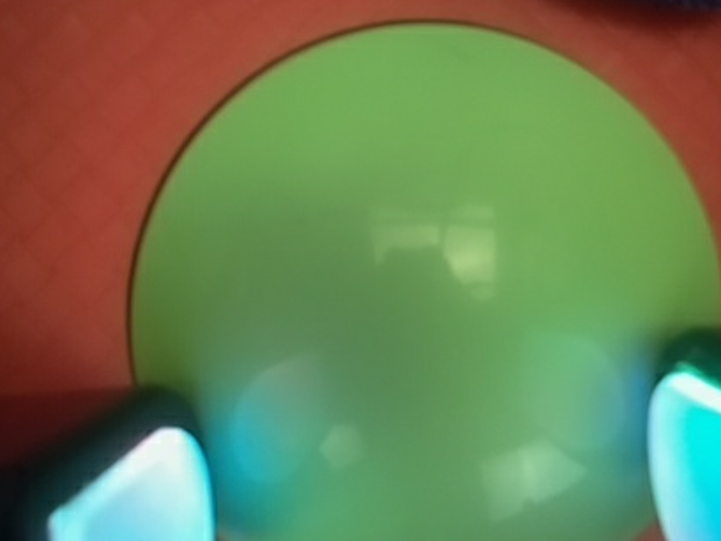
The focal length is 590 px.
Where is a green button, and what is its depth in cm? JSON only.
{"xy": [423, 308], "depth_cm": 6.5}
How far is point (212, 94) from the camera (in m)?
0.099
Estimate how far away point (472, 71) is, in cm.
6.8
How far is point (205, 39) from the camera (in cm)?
10.0
